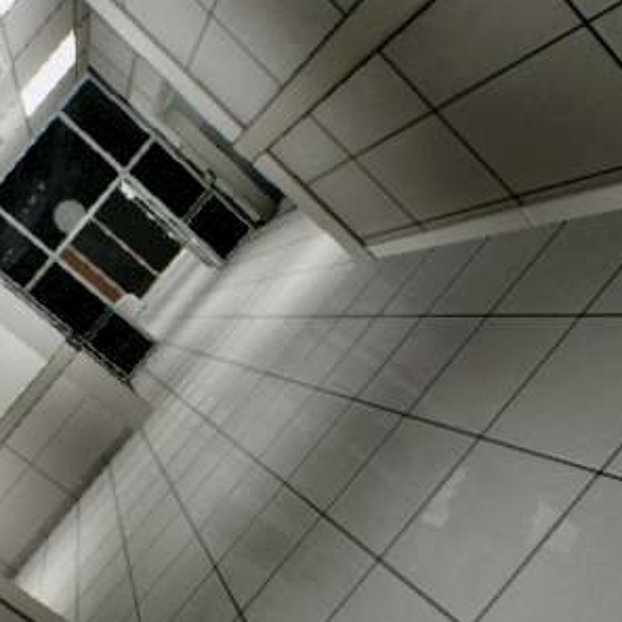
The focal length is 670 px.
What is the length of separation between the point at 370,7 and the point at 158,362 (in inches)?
275

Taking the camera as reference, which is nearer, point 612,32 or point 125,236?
point 612,32

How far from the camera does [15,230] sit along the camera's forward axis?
9443 millimetres

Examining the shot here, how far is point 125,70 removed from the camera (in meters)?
8.84

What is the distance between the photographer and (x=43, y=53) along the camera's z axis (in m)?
7.49

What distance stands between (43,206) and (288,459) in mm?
7742

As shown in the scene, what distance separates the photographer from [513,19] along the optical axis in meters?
2.31

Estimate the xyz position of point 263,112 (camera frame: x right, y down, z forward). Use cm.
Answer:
(-29, -103, 380)

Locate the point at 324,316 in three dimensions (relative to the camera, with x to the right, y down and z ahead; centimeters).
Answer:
(6, 6, 448)

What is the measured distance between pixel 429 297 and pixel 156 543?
2.06m

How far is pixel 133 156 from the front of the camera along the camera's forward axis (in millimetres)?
10030

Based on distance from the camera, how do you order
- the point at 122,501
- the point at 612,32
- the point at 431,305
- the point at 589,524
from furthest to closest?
the point at 122,501 > the point at 431,305 > the point at 612,32 > the point at 589,524

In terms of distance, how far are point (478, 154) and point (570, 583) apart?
188cm

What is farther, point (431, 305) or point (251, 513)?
point (431, 305)

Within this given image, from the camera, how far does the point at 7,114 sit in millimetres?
7775

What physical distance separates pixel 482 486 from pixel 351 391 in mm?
1269

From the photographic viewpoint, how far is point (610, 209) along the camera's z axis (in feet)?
8.81

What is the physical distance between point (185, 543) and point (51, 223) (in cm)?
740

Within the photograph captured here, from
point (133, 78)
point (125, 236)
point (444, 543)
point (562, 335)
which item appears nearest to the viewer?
point (444, 543)

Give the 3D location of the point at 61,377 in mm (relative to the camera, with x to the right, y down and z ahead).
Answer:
(-2550, 680, 6522)

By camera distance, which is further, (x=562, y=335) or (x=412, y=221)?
(x=412, y=221)

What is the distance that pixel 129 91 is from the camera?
370 inches

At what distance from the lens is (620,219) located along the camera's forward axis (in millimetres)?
2596
